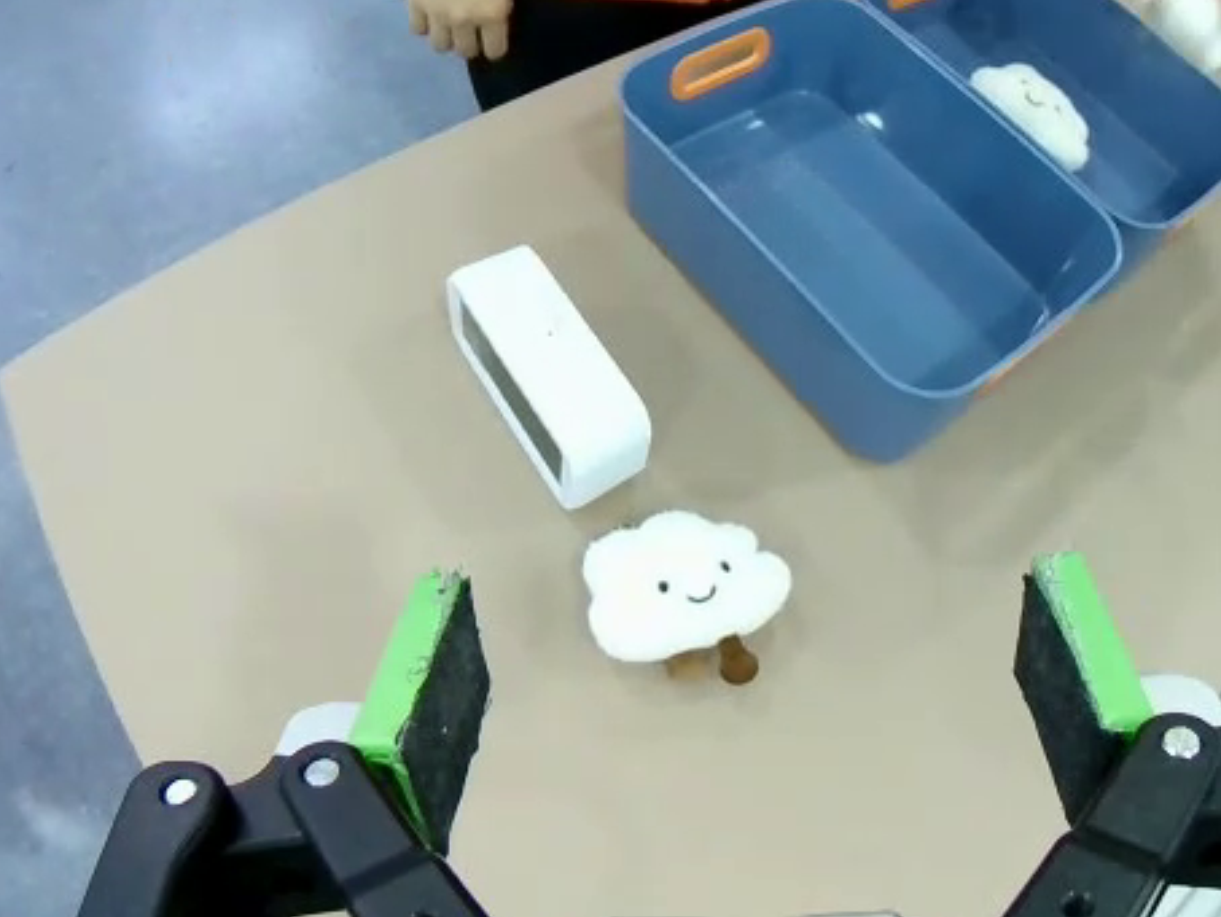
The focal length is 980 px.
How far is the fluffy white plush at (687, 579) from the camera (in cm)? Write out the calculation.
Physical size ~ 9.3 cm
Endpoints: (590, 612), (769, 552)
Apparent size = sqrt((769 - 590)**2 + (612 - 552)**2) = 189 px
Depth = focal length * physical size / apparent size = 980 * 9.3 / 189 = 48.2 cm
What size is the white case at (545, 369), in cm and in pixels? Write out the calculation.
Physical size ~ 13.7 cm
Endpoints: (476, 265), (620, 482)
Apparent size = sqrt((620 - 476)**2 + (482 - 265)**2) = 260 px
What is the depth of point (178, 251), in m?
1.568
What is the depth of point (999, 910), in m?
0.425
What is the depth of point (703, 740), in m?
0.454
